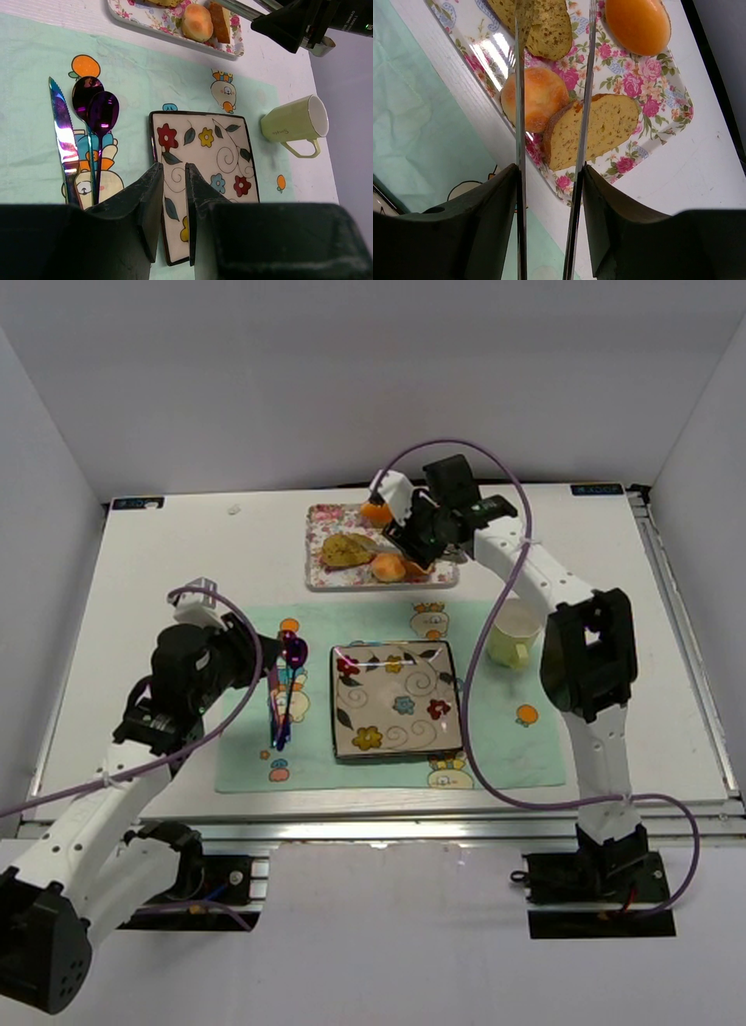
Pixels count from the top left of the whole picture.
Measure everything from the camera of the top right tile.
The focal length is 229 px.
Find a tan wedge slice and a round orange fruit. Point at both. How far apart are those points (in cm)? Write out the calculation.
Tan wedge slice: pixel (600, 125), depth ≈ 23.2 cm
Round orange fruit: pixel (638, 22), depth ≈ 23.4 cm
Gap across the image ≈ 11.4 cm
Depth gap = 23.4 - 23.2 = 0.2 cm
Distance = sqrt(gap across the image^2 + depth gap^2) = sqrt(11.4^2 + 0.2^2) = 11.4 cm
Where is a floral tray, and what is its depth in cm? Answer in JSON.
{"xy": [653, 88], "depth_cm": 29.3}
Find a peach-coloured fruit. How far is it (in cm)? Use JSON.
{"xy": [539, 96], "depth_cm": 21.6}
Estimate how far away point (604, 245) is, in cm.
7.6
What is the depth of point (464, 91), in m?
0.232
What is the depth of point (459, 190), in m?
0.243
